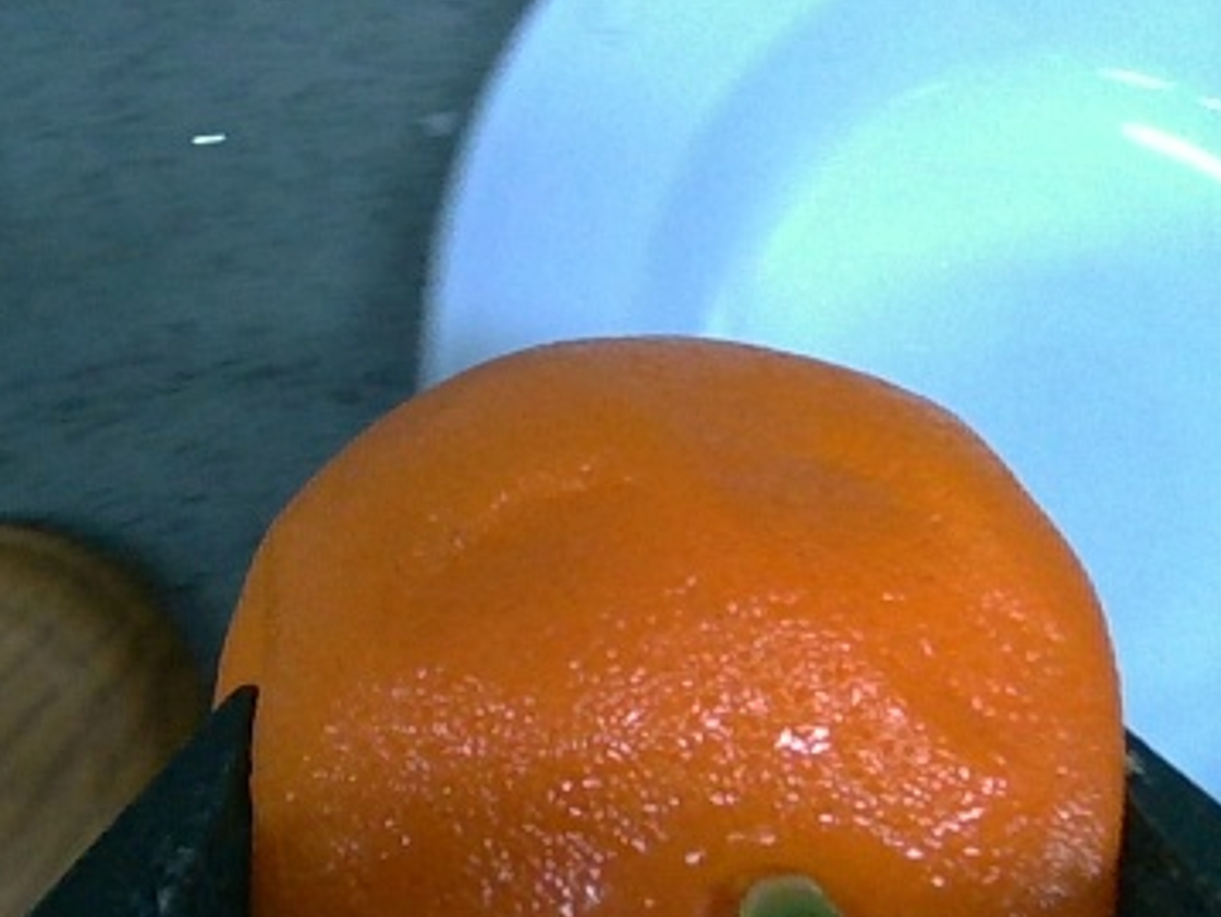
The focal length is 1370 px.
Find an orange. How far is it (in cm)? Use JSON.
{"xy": [683, 680], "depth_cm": 8.1}
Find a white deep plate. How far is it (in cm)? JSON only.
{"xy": [1110, 86], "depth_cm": 23.4}
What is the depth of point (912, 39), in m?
0.223
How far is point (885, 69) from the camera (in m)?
0.224
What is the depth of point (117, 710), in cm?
20.1
